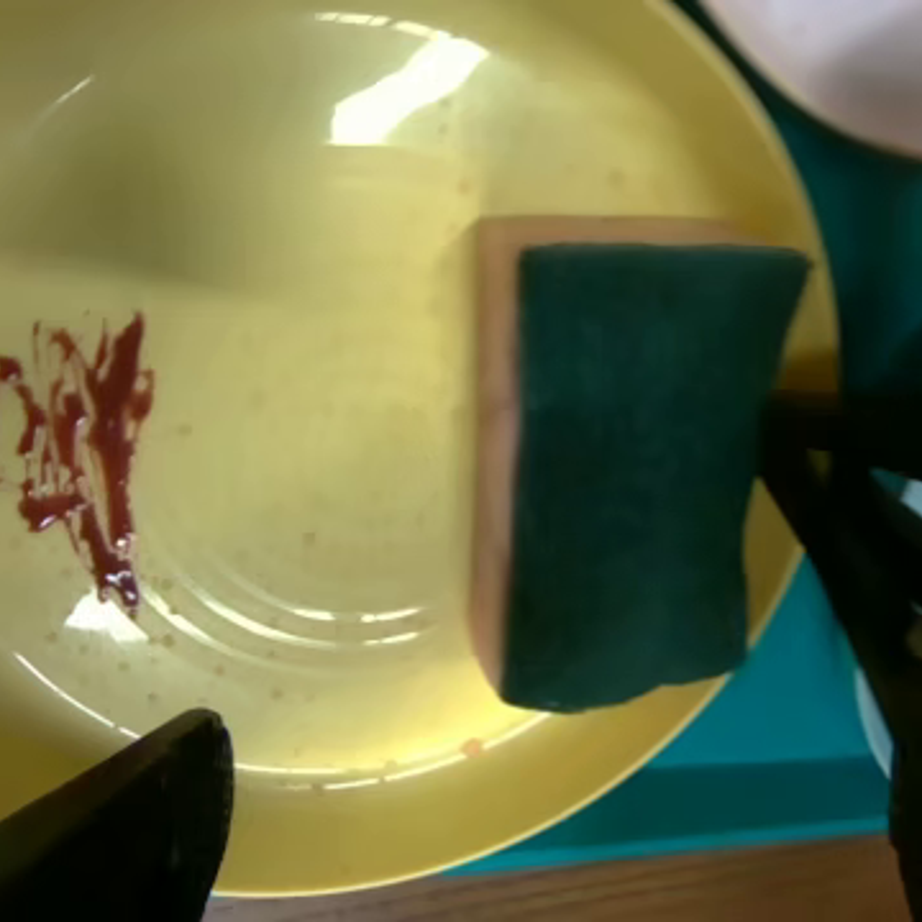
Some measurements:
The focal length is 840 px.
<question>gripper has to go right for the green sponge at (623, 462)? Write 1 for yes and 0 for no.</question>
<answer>1</answer>
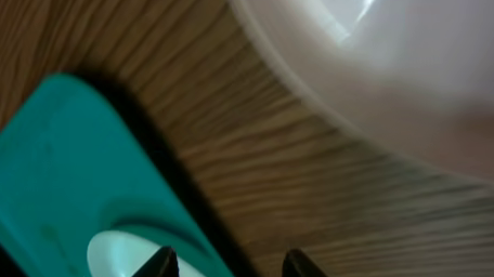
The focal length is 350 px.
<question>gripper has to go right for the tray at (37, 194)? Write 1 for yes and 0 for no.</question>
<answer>0</answer>
